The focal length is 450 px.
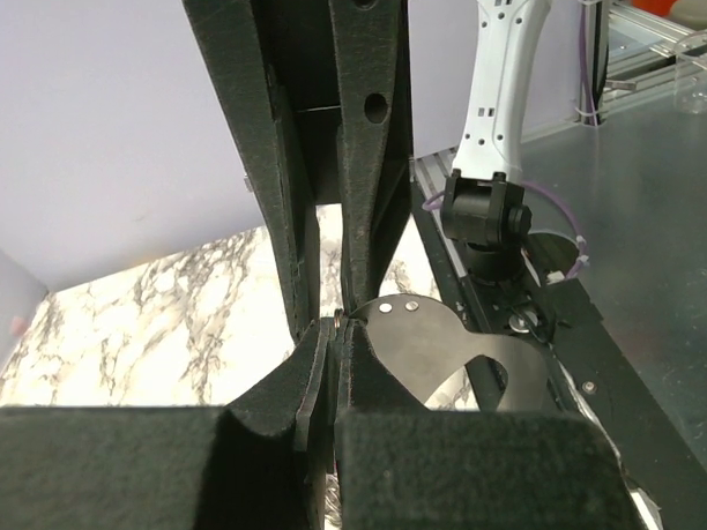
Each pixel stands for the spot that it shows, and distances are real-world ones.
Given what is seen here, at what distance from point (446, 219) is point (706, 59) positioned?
0.62 meters

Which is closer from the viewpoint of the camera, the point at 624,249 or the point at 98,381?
the point at 624,249

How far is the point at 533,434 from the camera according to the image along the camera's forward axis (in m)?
0.03

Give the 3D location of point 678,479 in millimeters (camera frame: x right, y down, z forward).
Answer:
(264, 174, 356)

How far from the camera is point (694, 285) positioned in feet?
1.55

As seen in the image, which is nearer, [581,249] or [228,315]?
[581,249]

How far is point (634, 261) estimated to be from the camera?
516 millimetres

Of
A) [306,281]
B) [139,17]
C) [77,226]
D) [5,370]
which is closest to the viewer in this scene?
[306,281]

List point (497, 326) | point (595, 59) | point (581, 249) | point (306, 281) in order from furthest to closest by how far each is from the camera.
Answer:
point (595, 59)
point (581, 249)
point (497, 326)
point (306, 281)

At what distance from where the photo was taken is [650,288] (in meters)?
0.48

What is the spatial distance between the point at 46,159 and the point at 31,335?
30.4 centimetres

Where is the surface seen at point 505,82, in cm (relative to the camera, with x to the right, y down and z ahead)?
(14.8, -17.7, 43.9)

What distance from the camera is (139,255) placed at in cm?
86.0

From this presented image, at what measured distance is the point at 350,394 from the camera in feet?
0.28

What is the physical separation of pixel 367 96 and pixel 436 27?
606 millimetres

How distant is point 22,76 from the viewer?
64.4 centimetres

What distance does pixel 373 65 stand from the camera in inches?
5.55

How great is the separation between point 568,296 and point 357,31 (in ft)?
1.51

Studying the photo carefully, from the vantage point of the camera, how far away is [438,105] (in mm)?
742

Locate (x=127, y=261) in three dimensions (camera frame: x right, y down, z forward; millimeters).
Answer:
(-432, -6, 867)

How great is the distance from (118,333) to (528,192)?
26.24 inches

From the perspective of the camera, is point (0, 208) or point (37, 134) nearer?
point (37, 134)

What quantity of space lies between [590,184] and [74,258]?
0.89 m
